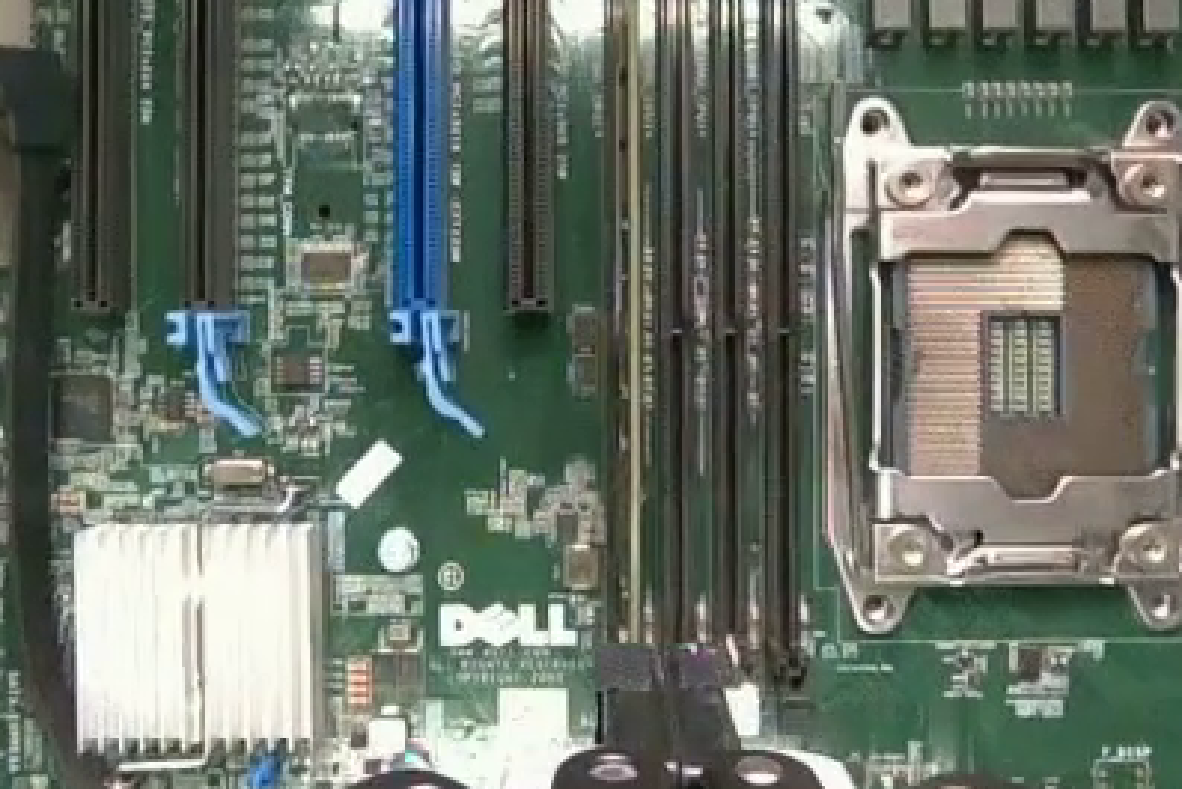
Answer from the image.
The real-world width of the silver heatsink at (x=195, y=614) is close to 4.5 cm.
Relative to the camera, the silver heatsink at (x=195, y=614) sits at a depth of 22.0 cm.
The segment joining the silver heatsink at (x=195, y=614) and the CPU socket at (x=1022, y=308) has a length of 16.8 cm.
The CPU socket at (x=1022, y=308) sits 22.6 cm from the camera.
